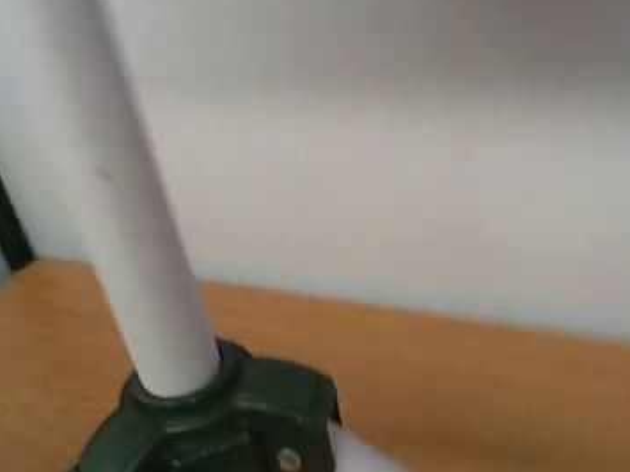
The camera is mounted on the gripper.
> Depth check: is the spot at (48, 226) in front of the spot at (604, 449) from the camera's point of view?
No
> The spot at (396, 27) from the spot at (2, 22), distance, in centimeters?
40.0 cm
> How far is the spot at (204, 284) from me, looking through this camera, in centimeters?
69.6 cm
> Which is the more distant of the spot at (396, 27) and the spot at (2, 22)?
The spot at (396, 27)
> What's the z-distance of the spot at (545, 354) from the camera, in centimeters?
50.9 cm
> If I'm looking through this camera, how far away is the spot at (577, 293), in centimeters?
51.7 cm
